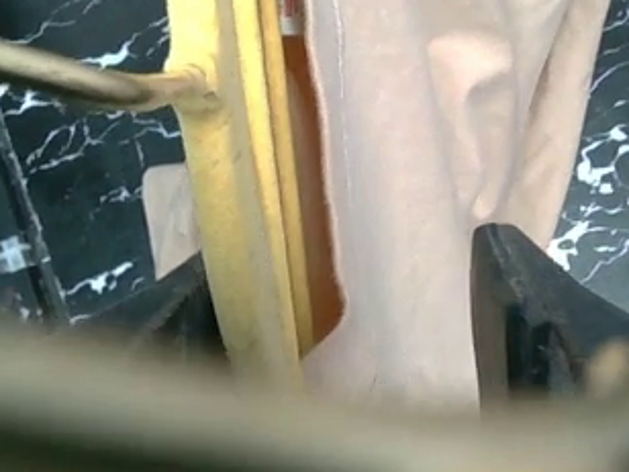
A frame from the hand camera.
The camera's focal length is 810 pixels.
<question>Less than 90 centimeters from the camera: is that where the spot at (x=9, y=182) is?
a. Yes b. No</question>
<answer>a</answer>
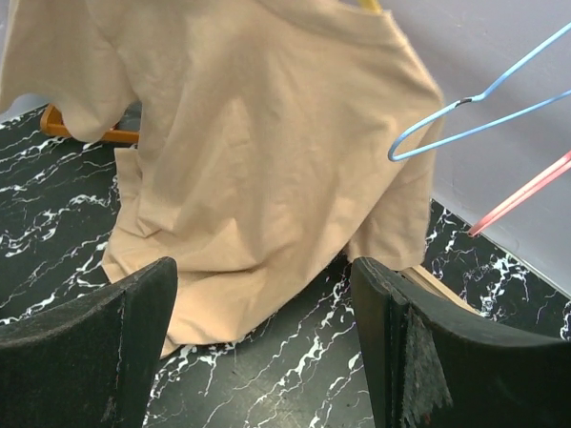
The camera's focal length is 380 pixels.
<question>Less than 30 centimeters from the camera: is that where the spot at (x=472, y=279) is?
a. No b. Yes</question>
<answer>a</answer>
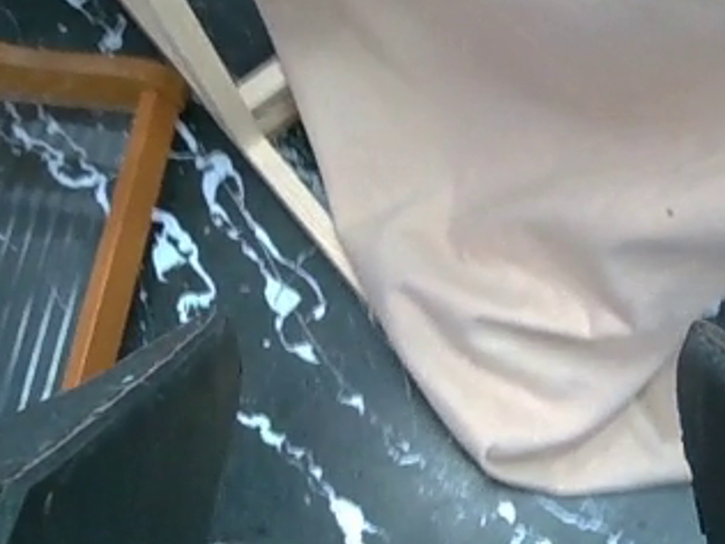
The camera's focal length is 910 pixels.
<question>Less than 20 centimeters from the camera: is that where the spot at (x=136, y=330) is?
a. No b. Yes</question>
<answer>a</answer>
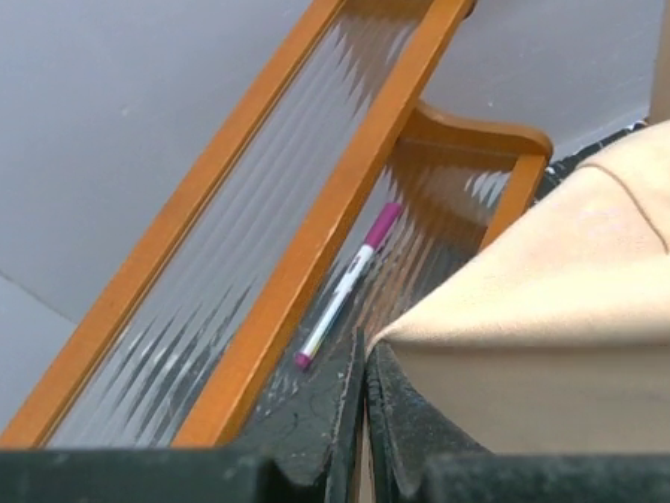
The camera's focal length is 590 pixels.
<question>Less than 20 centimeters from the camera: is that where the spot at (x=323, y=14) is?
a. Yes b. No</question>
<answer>b</answer>
